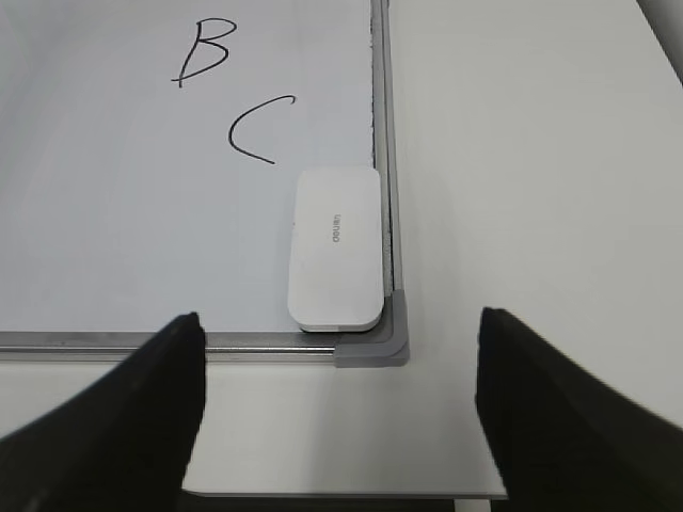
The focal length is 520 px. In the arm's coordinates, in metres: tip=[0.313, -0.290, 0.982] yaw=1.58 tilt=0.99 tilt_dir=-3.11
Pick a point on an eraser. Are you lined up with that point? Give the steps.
Eraser: at (338, 249)
Where the gripper would land if it went straight down: (342, 479)
Offset right in the picture ≈ -0.001 m
Offset up in the picture ≈ 0.137 m
Picture right, in the arm's axes = (cos(yaw), sin(yaw)) = (cos(1.58), sin(1.58)) = (-0.009, 1.000)
Picture up, in the arm's axes = (-sin(yaw), cos(yaw)) = (-1.000, -0.009)
Move = offset right · picture right + offset up · picture up = -0.001 · (-0.009, 1.000) + 0.137 · (-1.000, -0.009) = (-0.137, -0.002) m
Target = tip + move = (0.313, -0.290) + (-0.137, -0.002) = (0.176, -0.292) m
Distance to move = √((-0.137)² + (-0.002)²) = 0.137 m
Lined up (within 0.02 m)? 0.137 ≥ 0.02, so no
